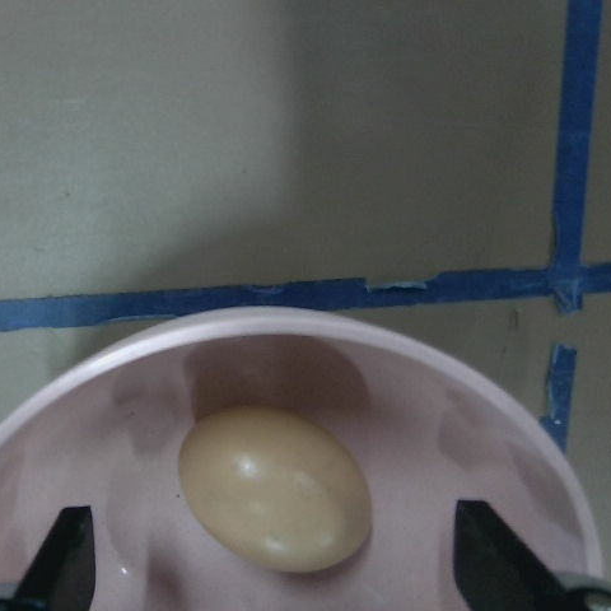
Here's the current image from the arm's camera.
Query: Which side edge of the image is the pink bowl located at x=411, y=396 not close to, right or left?
Result: left
Query: After turning this image 90 degrees to the left, is the pink bowl located at x=411, y=396 in the bottom or top half?
Result: top
